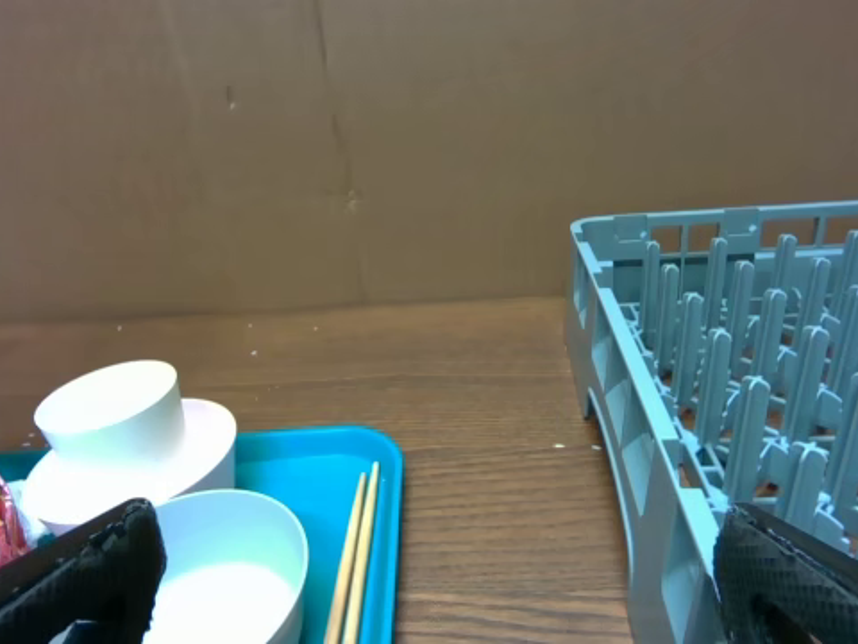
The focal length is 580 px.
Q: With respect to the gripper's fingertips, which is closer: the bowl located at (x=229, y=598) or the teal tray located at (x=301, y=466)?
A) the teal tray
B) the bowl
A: B
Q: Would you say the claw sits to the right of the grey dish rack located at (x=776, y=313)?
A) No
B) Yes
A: A
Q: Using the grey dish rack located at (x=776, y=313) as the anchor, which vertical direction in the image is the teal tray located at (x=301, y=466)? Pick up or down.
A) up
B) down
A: B
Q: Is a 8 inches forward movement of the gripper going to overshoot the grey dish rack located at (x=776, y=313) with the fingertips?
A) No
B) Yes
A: A
